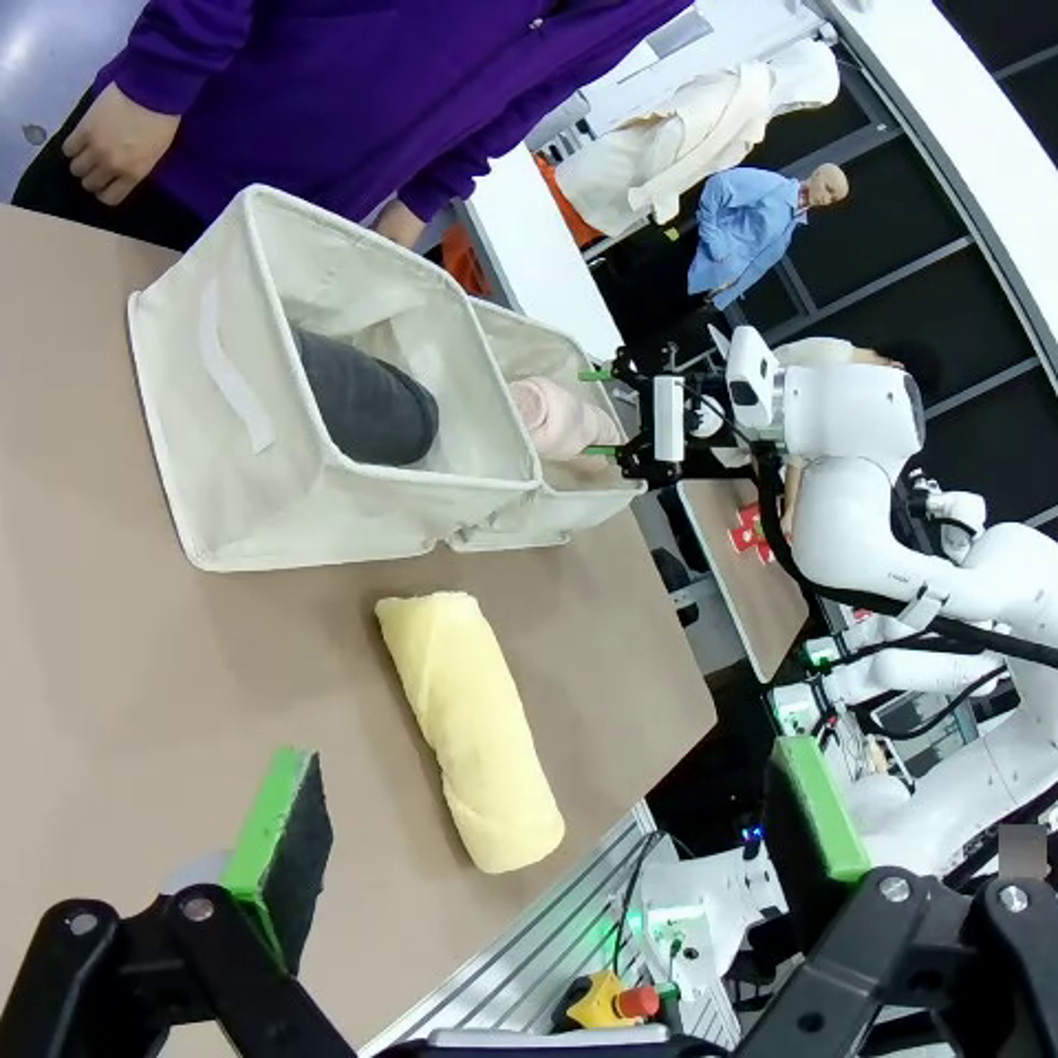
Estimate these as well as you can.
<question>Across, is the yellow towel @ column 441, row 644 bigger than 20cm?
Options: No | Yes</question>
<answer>No</answer>
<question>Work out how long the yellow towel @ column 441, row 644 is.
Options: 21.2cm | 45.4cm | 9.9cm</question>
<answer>21.2cm</answer>
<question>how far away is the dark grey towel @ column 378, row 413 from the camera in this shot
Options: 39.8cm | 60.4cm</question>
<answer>60.4cm</answer>
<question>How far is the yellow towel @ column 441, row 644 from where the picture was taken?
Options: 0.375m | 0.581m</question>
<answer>0.581m</answer>
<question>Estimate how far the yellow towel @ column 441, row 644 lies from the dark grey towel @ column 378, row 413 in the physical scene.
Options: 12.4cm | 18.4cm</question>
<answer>18.4cm</answer>
